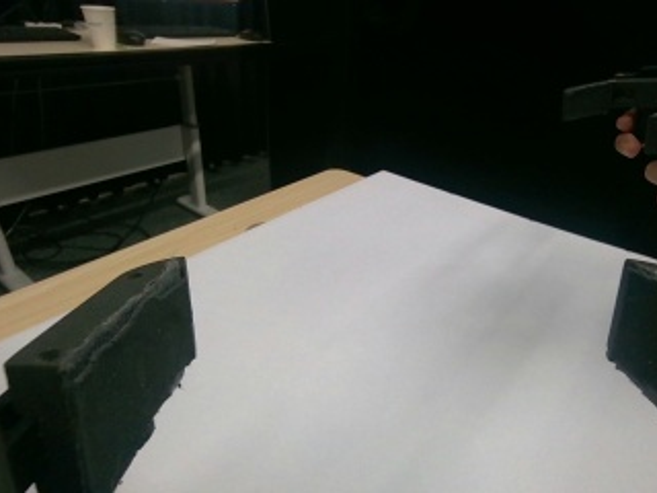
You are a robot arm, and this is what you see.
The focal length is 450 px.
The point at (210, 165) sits 2531 millimetres from the camera.
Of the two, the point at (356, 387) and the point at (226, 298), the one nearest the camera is the point at (356, 387).
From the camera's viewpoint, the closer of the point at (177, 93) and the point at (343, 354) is the point at (343, 354).
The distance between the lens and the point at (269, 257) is 500 millimetres.
